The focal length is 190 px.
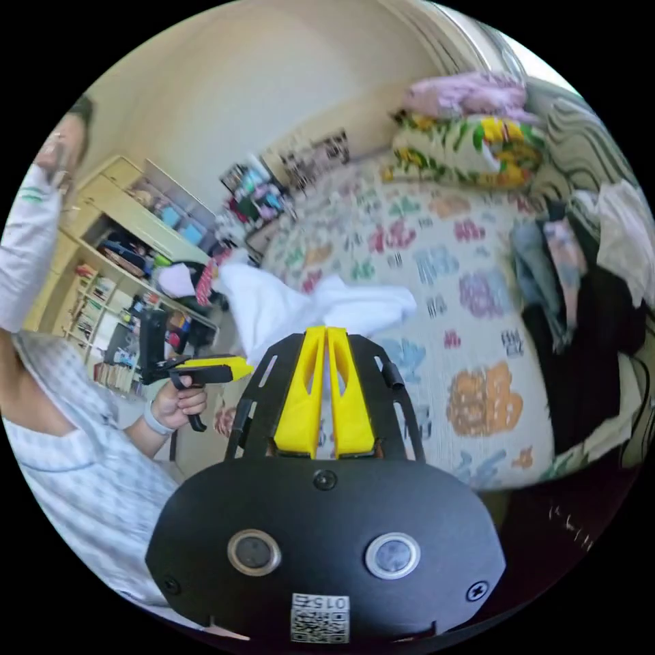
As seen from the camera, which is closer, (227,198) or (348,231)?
(348,231)

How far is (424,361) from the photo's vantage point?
460 millimetres

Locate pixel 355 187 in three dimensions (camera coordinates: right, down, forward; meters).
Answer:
(0.180, -0.991, 1.100)

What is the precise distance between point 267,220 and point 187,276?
3.171 ft

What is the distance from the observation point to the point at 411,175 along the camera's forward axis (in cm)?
81.0

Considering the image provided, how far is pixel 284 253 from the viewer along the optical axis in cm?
117.7

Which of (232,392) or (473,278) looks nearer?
(473,278)

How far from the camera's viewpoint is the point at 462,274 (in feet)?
1.621

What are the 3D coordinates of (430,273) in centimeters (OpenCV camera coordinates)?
(32.6, -18.8, 55.6)

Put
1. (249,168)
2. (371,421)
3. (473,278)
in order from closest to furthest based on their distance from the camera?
(371,421) → (473,278) → (249,168)

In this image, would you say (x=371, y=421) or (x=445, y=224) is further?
(x=445, y=224)

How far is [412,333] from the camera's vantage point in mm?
508

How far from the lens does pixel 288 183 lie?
1.501 m

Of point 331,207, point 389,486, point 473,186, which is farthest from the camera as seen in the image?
point 331,207

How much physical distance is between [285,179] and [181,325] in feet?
6.571

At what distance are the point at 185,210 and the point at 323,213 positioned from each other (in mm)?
2283

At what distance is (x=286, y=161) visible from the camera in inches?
50.16

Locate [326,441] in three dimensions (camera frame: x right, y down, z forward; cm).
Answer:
(-0.9, 31.4, 50.0)

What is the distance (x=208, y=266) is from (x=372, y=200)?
1624 mm

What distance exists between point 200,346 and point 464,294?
289.6 centimetres

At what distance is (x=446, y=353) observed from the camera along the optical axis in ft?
1.430

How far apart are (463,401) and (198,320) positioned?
2652 millimetres

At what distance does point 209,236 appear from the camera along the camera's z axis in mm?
2175
